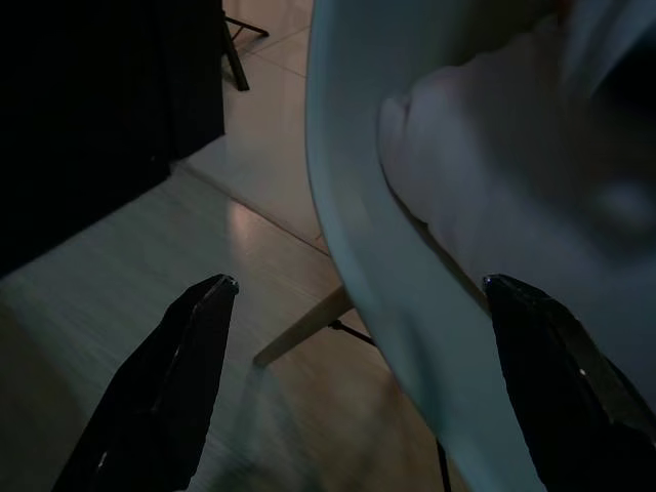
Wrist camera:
If I'm looking through this camera, how far away is pixel (638, 417)?
Answer: 6.3 cm
If I'm looking through this camera, how far away is the wooden chair leg located at (302, 326)?
Answer: 53.4 cm
If I'm looking through this camera, how far away is pixel (333, 192)?
Answer: 23.4 cm
If I'm looking through this camera, how far away is pixel (528, 245)?
Answer: 20.5 cm
